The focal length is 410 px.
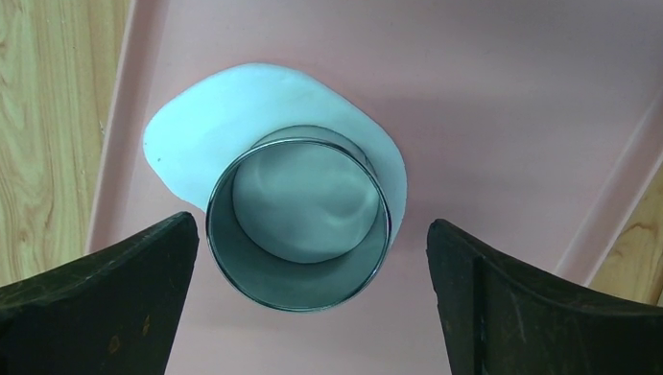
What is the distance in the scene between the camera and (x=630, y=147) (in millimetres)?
181

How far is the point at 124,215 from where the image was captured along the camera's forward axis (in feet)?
0.626

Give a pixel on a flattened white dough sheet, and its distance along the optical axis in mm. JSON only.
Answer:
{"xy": [202, 124], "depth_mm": 174}

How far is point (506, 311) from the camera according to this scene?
0.285 ft

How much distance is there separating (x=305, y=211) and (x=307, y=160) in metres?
0.024

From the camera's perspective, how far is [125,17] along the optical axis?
0.163 meters

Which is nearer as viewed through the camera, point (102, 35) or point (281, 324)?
point (102, 35)

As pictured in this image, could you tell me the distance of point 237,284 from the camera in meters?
0.168

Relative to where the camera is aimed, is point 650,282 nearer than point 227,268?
No

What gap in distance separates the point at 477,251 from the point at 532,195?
0.323ft

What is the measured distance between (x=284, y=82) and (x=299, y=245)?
7.5 cm

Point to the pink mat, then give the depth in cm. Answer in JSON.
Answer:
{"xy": [518, 72], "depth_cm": 17.0}

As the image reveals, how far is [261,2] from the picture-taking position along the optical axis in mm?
160

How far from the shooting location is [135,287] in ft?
0.326

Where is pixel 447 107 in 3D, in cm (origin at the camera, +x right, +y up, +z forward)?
(4.9, 3.4, 17.4)

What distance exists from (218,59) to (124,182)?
0.072 meters

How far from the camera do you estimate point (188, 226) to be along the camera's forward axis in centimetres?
13.5

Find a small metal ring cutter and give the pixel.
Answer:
(299,221)

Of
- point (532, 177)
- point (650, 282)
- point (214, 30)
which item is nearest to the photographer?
point (214, 30)

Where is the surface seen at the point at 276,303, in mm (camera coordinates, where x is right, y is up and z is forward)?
(-22, -48, 170)
